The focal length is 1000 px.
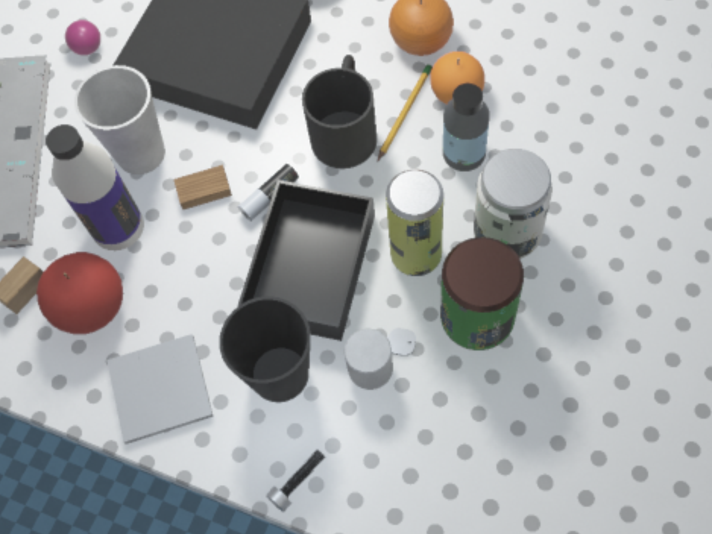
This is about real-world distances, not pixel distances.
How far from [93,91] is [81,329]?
24.4 cm

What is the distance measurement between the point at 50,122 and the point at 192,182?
7.54 inches

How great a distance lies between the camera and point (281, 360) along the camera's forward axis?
3.215 feet

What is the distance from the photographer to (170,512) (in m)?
1.622

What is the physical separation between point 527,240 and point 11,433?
1.080 m

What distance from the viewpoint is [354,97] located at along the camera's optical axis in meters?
1.063

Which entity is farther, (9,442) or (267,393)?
(9,442)

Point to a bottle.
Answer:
(93, 188)

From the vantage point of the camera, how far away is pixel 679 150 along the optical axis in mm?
1051

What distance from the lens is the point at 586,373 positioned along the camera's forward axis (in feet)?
3.141

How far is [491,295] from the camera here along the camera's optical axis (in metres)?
0.879

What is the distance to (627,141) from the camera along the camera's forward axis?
1059 millimetres

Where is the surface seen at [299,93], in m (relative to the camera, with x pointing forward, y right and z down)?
(1.111, -0.063, -0.195)

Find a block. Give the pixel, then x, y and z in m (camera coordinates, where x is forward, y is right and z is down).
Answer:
(202, 187), at (1.052, -0.161, -0.084)

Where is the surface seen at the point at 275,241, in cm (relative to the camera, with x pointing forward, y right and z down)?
(103.4, -8.3, -2.6)

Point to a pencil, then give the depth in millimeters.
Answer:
(404,111), 1084 millimeters

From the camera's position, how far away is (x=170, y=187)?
1072 millimetres

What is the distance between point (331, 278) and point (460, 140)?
192 mm

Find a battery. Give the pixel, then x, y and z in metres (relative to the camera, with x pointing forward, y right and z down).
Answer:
(266, 191), at (1.039, -0.093, -0.078)
